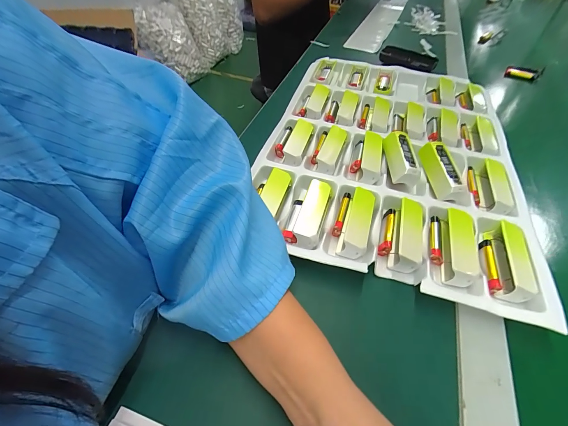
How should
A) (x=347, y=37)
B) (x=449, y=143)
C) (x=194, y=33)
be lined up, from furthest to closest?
(x=194, y=33) → (x=347, y=37) → (x=449, y=143)

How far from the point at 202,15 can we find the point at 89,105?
103.59 inches

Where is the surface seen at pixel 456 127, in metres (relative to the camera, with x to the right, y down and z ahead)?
(0.248, -0.122, 0.416)

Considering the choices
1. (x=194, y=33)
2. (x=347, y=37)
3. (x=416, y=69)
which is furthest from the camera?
(x=194, y=33)

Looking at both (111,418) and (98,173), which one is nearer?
(98,173)

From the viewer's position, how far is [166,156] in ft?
0.66

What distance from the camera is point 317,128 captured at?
407 mm

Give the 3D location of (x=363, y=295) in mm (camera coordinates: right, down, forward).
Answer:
(76, 79, 278)

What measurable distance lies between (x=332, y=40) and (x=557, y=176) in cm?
69.1

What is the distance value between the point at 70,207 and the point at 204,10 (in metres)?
2.70

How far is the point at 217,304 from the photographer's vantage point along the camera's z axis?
0.20 m

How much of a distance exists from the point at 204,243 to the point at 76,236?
0.08 metres

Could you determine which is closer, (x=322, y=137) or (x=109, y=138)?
(x=109, y=138)

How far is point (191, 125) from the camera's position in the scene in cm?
21.5

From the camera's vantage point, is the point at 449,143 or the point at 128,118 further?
the point at 449,143

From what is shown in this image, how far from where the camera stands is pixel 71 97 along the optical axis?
0.534 feet

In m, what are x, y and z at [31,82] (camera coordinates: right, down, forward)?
(-0.127, -0.065, 0.146)

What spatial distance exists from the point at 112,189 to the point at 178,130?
60 millimetres

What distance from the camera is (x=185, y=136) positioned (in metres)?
0.21

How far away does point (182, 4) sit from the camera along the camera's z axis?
227.9 centimetres

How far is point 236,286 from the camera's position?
0.642ft

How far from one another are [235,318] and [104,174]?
0.406ft

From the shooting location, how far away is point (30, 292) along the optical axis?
140mm
